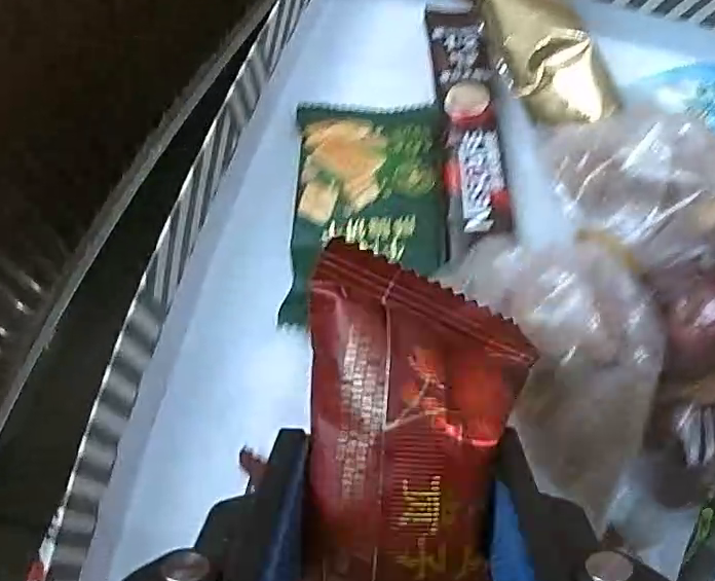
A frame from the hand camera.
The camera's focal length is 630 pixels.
### Report the depth value at the surface at 660,109.
1: 682 mm
2: 1458 mm
3: 319 mm
4: 149 mm
4

### Which of the surface at 372,358 and the surface at 210,258 is at the greater distance from the camera?
1: the surface at 210,258
2: the surface at 372,358
1

### how far between the surface at 577,386 and the surface at 90,142
1: 428 mm
2: 221 mm
3: 828 mm
1

### distance from the surface at 210,258 to the surface at 388,118?
1: 42 mm
2: 83 mm
3: 162 mm
4: 316 mm
2

### What's the camera's distance to the surface at 90,142?
1: 448 mm
2: 733 mm
1

### Which one's further back, the surface at 388,118 or the surface at 577,386?
1: the surface at 577,386
2: the surface at 388,118
2

### So how far away from us is the surface at 371,96 in this picture?
1: 240 mm
2: 120 mm
1

### Estimate, in the real 3D scene, the distance from the surface at 372,358 to the surface at 660,109.
1: 22 mm
2: 107 mm
3: 49 mm
4: 235 mm
2

